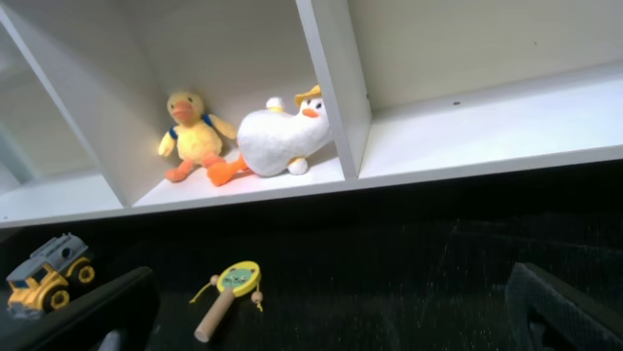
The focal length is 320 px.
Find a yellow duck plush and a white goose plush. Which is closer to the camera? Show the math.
Yellow duck plush: at (195, 136), depth ≈ 47.1 cm
White goose plush: at (282, 136), depth ≈ 34.5 cm
Depths: 34.5 < 47.1
Closer: white goose plush
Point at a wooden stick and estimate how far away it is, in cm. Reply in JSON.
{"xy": [227, 292], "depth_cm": 32.8}
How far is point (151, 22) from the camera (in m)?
0.463
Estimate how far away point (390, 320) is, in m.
0.269
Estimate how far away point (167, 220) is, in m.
0.565
